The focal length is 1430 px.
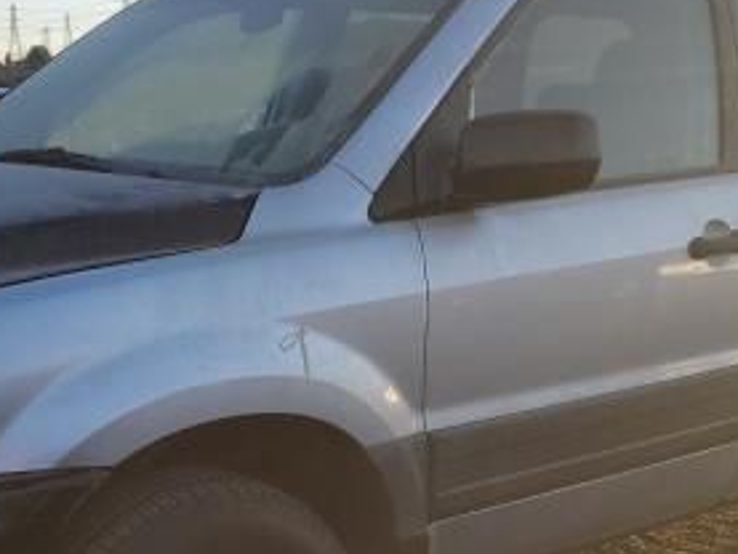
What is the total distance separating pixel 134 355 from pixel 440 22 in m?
1.12

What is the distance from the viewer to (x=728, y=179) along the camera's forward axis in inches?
144

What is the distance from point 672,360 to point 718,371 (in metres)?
0.20

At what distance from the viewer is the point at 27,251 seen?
8.06 ft

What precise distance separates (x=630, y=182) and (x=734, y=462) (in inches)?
32.6

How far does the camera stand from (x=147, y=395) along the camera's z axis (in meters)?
2.42

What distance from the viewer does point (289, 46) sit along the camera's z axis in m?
3.36

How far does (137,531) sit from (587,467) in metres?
1.25

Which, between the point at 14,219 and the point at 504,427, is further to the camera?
the point at 504,427

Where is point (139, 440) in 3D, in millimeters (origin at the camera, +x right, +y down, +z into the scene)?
(-392, 280, 2416)

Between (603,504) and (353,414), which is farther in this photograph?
(603,504)

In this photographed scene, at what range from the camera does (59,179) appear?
9.76 ft

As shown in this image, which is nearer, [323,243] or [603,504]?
[323,243]

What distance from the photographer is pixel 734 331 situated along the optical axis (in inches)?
142

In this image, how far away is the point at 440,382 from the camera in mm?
2927

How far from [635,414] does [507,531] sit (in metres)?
0.45

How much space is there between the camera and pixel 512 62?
3.24 meters

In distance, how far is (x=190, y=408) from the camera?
248cm

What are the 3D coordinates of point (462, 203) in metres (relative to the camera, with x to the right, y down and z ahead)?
(0.19, -0.15, 2.97)

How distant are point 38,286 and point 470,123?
3.23 feet

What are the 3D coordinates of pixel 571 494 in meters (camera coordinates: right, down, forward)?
(0.46, 0.50, 3.28)
